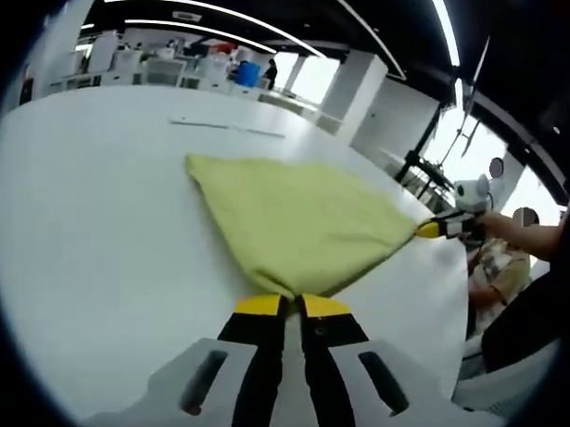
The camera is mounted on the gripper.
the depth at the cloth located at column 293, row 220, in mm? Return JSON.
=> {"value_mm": 200}
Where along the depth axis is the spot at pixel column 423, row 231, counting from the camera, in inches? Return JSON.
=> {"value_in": 12.0}
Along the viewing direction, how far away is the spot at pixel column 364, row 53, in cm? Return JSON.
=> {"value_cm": 285.2}
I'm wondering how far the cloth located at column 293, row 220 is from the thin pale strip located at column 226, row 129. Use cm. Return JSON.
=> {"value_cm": 29.7}
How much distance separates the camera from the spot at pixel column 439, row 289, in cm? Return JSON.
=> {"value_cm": 20.7}
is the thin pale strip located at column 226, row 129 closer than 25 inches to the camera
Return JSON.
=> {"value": true}
